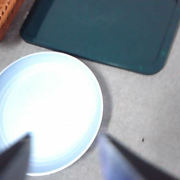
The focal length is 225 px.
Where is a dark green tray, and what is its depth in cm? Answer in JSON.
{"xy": [102, 21], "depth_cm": 40.1}
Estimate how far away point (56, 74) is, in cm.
38.9
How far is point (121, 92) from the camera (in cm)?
35.2
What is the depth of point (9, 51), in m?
0.433
